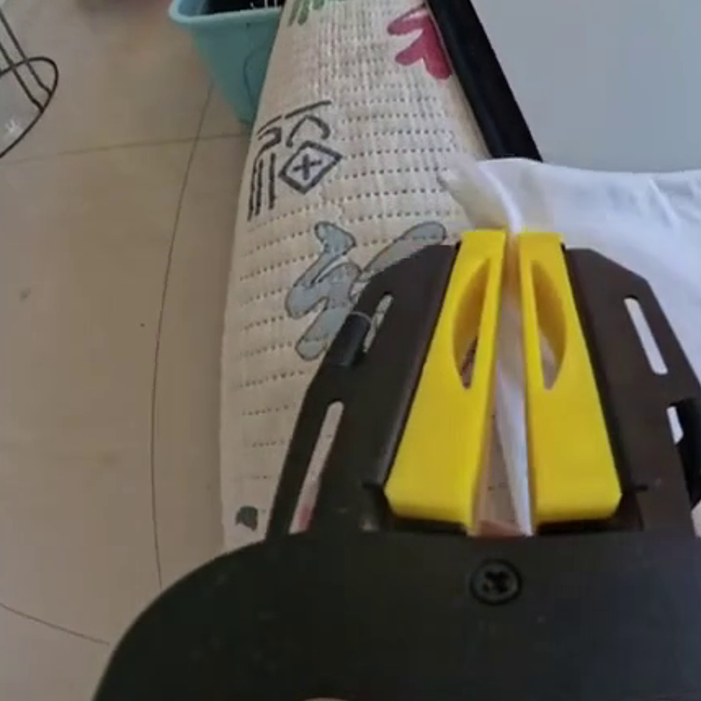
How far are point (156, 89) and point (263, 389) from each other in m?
1.256

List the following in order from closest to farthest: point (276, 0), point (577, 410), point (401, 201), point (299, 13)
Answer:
point (577, 410)
point (401, 201)
point (299, 13)
point (276, 0)

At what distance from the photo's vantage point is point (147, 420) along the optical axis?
0.904 metres

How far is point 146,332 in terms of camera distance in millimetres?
951

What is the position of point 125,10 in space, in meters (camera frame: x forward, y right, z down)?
(1.312, -0.931, -1.102)

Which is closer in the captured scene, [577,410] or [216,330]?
[577,410]

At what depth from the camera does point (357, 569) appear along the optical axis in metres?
0.059

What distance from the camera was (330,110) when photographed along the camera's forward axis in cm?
30.3

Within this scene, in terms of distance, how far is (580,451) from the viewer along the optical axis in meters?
0.067

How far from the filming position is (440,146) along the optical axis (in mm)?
276

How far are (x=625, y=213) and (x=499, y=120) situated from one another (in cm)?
11.1

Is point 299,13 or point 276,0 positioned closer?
point 299,13

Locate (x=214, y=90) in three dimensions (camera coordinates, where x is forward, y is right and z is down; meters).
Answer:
(1.107, -0.408, -0.652)

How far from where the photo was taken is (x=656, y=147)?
0.242 m

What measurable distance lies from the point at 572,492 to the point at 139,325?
39.99 inches

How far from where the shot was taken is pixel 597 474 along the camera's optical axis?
0.064 m

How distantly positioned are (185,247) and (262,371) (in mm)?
816

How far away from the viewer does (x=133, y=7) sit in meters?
1.311

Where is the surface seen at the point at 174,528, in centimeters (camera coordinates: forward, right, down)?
(84.5, -34.1, 33.8)

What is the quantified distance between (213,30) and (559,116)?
2.504ft

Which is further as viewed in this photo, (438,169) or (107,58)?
(107,58)

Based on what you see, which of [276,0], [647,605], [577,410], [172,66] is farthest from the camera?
[172,66]

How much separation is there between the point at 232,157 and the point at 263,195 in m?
0.832
